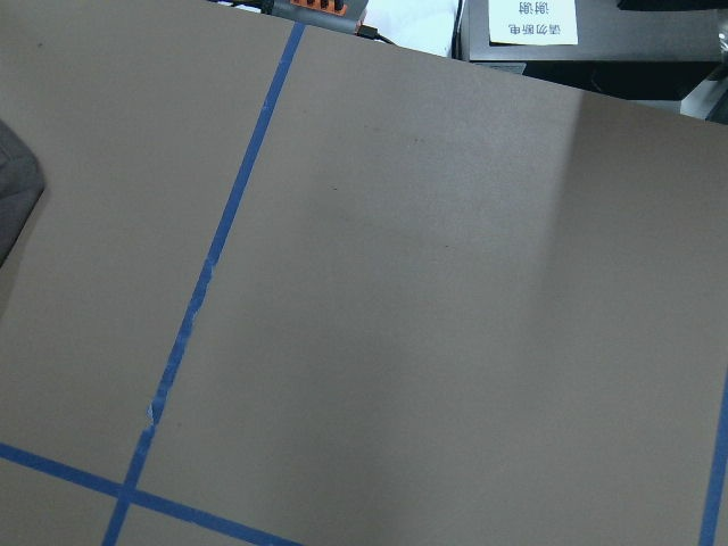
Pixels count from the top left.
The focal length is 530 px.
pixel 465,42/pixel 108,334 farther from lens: pixel 465,42
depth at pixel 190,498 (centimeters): 38.0
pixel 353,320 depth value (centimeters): 40.3
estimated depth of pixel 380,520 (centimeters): 37.3
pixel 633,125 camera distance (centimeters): 42.8
